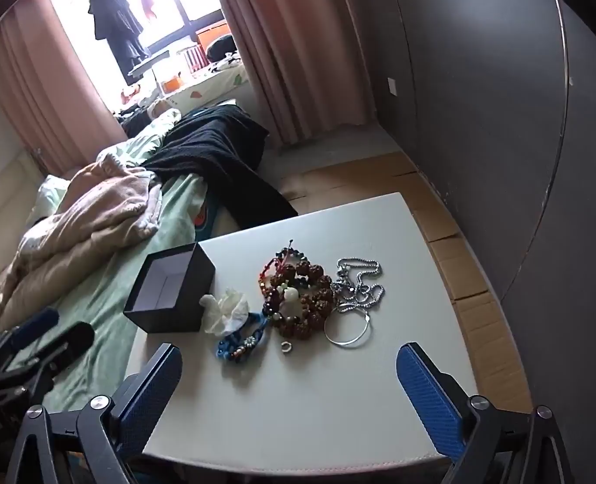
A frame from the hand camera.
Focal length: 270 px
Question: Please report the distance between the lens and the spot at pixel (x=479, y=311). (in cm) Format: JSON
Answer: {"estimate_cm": 63}

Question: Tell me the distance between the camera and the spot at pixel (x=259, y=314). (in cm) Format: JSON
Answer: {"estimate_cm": 31}

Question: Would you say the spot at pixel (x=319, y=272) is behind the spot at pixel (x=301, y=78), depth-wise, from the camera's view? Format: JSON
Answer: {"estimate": false}

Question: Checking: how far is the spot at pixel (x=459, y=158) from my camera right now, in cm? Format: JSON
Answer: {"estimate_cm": 74}

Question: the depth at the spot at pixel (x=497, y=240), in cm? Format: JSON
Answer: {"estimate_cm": 61}

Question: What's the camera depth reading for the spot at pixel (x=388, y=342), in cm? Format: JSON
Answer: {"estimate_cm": 25}

